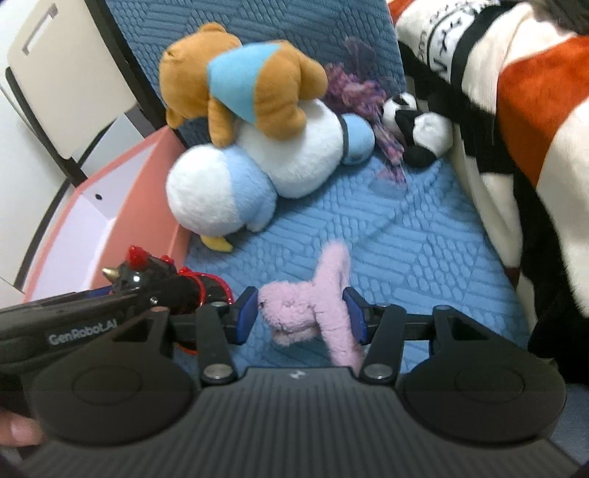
**Question:** In this photo, does point 443,168 lie less than 700mm from the point the shot was taken from?
Options: No | Yes
**Answer:** Yes

**Question:** ok so point 412,48 and point 301,97, which one is further away from the camera in this shot
Options: point 412,48 | point 301,97
**Answer:** point 412,48

**Question:** Which is farther from the spot the photo was taken from, point 309,183 or point 302,399?
Options: point 302,399 | point 309,183
**Answer:** point 309,183

**Question:** Measure the straight-line distance from point 443,168 to point 301,97.
Options: 370mm | 255mm | 122mm | 176mm
**Answer:** 176mm

**Question:** Point 369,270 to point 302,399, how far?
Options: 204mm | 543mm | 125mm | 333mm
**Answer:** 204mm

**Question:** In this image, which is closer: point 364,80 or point 369,270?
Options: point 369,270 | point 364,80
**Answer:** point 369,270

